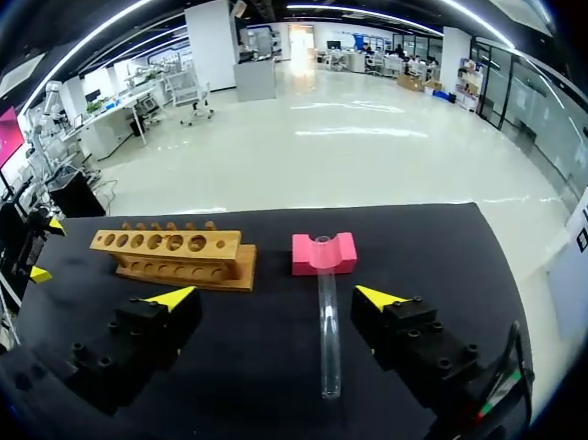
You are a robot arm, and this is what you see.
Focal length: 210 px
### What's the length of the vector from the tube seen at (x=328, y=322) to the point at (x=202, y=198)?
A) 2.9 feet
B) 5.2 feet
B)

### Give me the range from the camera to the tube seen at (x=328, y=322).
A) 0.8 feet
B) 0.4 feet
A)

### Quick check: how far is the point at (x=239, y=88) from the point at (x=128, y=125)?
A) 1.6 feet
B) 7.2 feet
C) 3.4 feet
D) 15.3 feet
B)

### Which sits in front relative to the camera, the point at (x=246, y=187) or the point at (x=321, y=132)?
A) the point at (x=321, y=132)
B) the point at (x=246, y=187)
B)

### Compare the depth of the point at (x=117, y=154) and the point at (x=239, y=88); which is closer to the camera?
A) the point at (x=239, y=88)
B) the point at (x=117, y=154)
B)

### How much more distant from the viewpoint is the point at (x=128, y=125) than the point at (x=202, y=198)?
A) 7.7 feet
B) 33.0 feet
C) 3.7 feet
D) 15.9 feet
C)

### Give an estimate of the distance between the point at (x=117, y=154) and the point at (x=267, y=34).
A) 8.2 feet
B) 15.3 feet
B)

